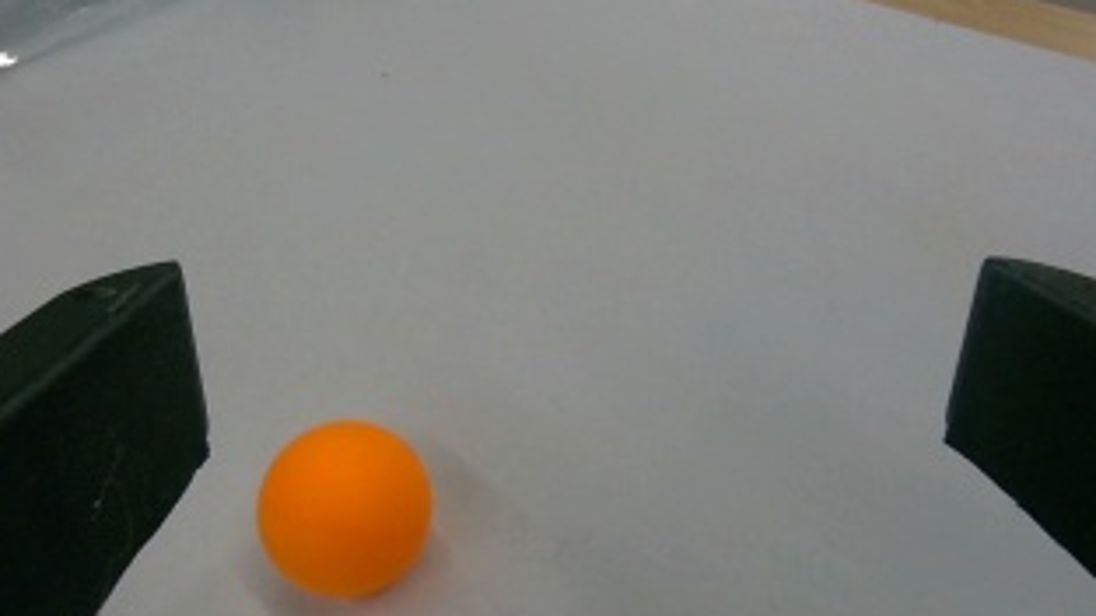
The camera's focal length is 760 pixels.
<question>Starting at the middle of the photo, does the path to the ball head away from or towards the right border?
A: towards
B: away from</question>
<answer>B</answer>
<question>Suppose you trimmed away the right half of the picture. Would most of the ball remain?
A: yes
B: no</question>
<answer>A</answer>
